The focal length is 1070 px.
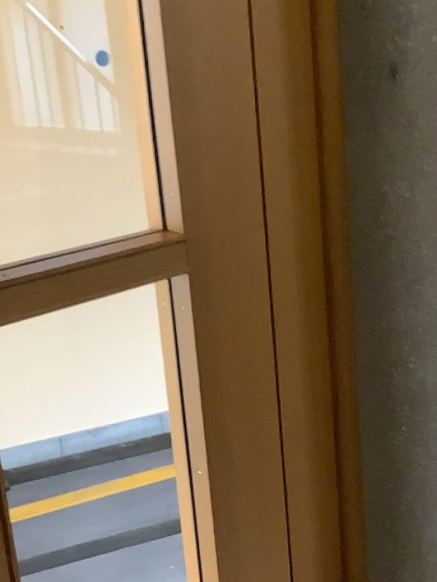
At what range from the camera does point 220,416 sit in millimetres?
1549

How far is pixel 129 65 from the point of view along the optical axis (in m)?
1.37

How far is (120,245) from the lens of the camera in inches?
54.8

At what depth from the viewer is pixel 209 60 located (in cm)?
144

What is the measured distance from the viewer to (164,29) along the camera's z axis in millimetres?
1381

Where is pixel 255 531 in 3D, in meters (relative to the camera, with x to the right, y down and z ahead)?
(0.06, 0.37, 1.63)

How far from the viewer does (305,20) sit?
5.07ft

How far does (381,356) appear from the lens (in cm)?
165

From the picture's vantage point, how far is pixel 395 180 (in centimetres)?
156

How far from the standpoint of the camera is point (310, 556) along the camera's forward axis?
1.71 metres
